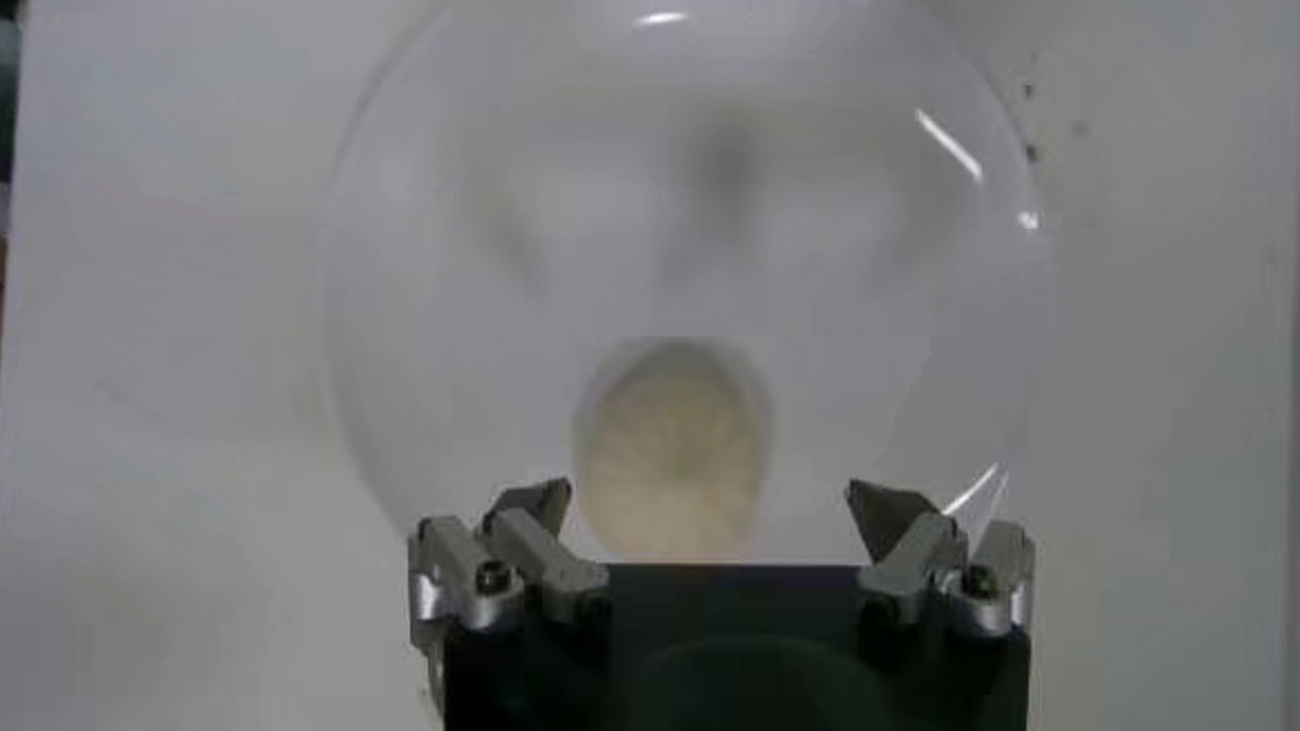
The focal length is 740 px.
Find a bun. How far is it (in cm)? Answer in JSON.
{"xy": [669, 445], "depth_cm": 32.3}
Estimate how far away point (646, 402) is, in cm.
32.4
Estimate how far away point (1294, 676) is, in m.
0.360
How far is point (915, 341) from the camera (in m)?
0.334
